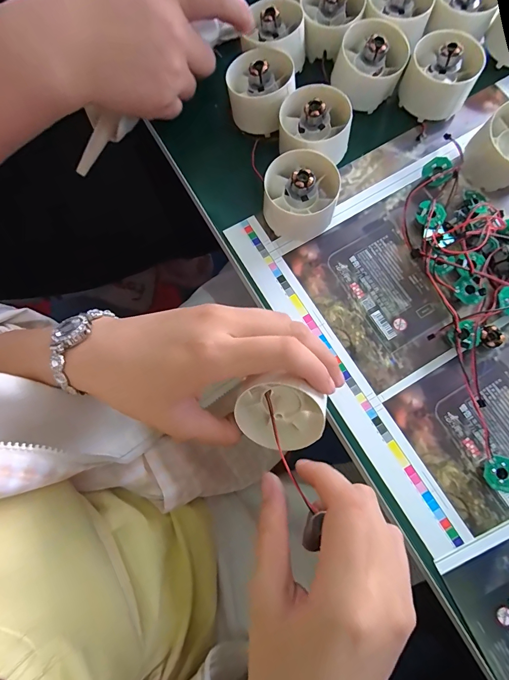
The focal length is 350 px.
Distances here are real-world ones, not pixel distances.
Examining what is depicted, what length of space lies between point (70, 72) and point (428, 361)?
0.990 ft

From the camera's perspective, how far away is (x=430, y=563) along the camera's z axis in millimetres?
213

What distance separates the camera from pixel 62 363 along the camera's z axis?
0.20 metres

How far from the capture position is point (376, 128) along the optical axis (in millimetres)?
292

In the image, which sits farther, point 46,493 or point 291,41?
point 291,41

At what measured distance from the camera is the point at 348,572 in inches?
5.64

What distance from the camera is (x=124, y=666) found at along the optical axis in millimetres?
194

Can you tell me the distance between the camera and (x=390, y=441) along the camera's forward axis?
9.08 inches

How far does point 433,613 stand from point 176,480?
17.44 inches

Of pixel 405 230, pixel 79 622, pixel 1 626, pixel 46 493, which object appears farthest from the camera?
pixel 405 230

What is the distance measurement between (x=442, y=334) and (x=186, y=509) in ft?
0.97

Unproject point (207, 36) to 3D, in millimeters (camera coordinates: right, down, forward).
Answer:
(-37, -240, 277)

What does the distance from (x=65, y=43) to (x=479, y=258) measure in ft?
1.00

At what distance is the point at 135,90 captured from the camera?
9.30 inches

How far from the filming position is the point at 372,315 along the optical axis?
0.25 meters

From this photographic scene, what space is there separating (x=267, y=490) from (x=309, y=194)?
0.626ft

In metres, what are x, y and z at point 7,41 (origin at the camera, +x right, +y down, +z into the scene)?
(-0.145, -0.175, 0.206)

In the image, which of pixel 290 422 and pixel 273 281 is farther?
pixel 273 281

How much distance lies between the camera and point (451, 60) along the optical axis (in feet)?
0.84

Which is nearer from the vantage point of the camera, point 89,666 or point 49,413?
point 89,666

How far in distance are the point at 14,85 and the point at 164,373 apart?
209 millimetres

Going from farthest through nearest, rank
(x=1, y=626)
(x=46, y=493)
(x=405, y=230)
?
1. (x=405, y=230)
2. (x=46, y=493)
3. (x=1, y=626)

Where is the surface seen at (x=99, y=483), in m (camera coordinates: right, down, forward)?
(-0.131, 0.121, 0.296)
